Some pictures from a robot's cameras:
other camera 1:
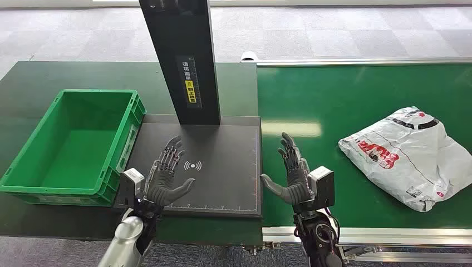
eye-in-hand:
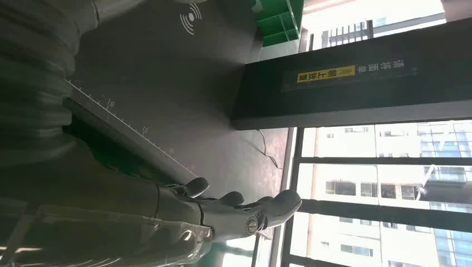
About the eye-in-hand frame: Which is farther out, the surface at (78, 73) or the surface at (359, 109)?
surface at (359, 109)
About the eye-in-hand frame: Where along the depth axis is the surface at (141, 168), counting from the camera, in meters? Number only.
0.288
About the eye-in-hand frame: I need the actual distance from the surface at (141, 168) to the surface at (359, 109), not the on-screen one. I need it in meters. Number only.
0.305
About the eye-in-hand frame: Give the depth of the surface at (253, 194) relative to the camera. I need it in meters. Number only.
0.556
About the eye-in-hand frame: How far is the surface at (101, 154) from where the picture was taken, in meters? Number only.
0.257
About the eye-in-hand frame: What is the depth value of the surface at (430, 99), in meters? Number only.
0.303
